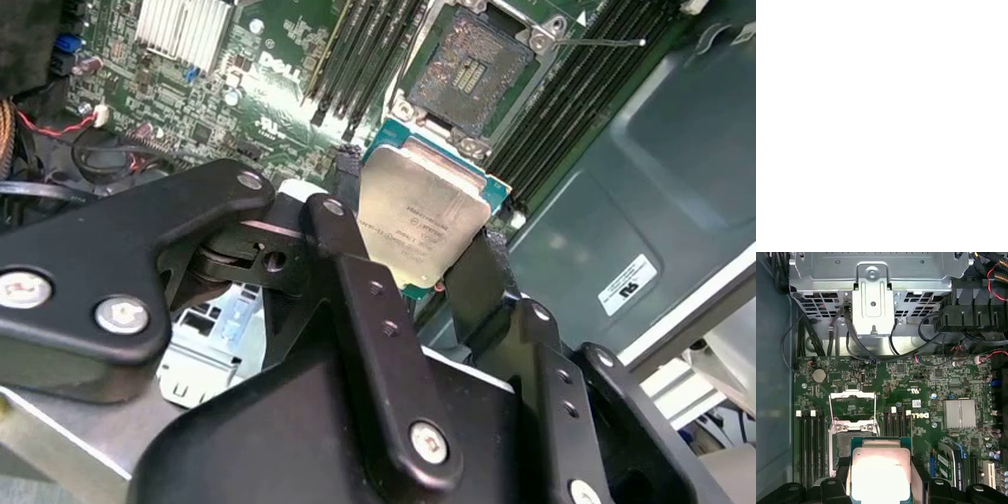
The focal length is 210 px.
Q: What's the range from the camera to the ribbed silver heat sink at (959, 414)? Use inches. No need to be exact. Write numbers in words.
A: twelve inches
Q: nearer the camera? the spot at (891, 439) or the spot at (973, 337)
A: the spot at (891, 439)
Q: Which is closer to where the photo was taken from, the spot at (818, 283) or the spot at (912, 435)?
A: the spot at (818, 283)
